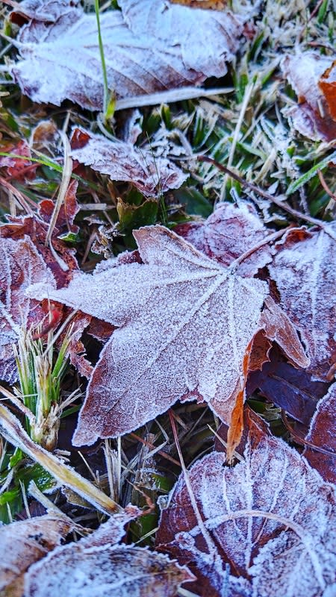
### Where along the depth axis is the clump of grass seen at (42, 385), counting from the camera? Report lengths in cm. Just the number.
21.0

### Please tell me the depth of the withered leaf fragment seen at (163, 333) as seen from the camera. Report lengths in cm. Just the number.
21.0

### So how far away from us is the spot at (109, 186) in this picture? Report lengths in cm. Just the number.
24.5

